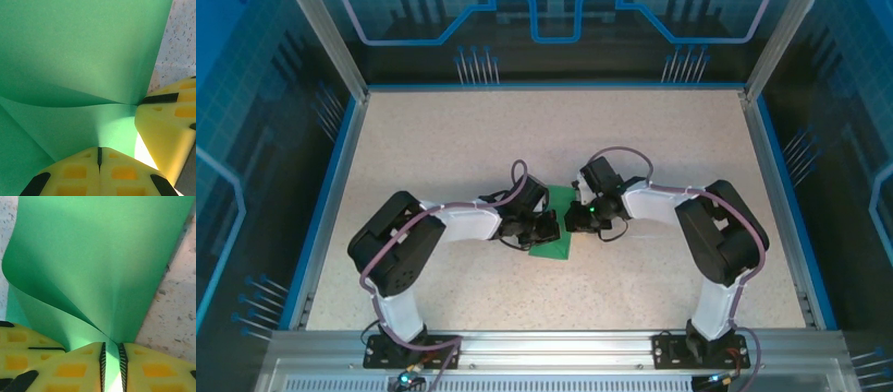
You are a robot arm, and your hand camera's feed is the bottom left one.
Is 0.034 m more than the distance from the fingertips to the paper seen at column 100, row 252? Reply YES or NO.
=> NO
